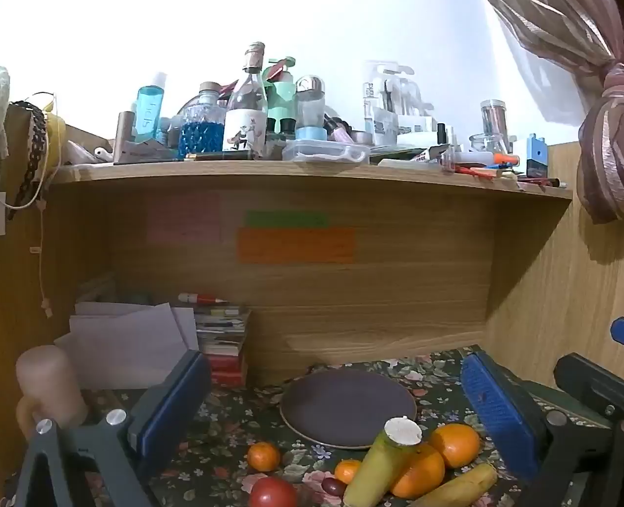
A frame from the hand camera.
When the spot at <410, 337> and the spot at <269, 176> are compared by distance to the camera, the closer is the spot at <269, 176>.
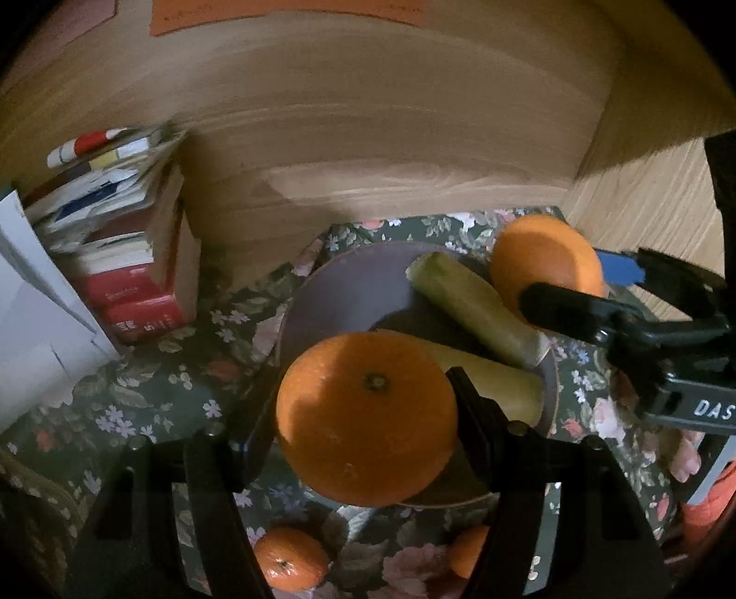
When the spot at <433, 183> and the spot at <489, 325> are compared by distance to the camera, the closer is the spot at <489, 325>.
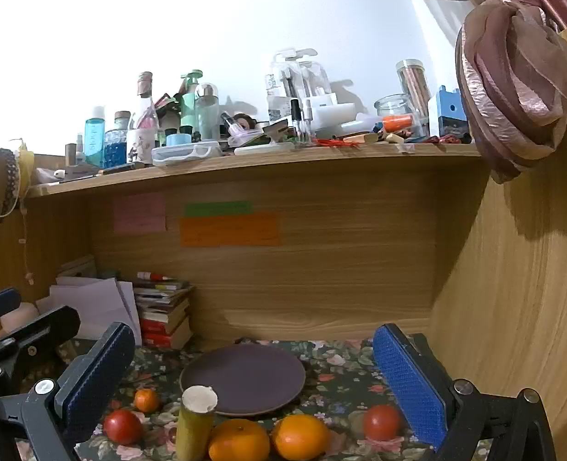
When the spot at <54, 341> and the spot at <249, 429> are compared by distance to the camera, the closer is the spot at <54, 341>.
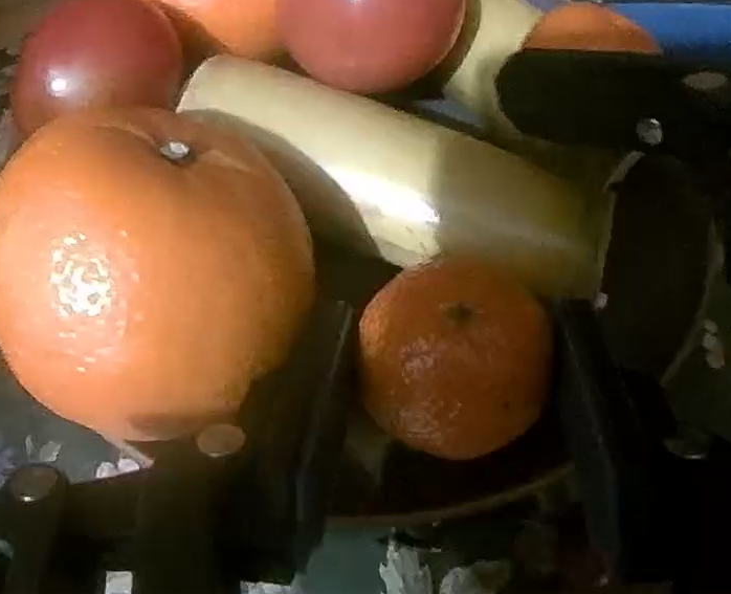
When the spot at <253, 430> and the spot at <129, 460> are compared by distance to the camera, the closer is the spot at <253, 430>.
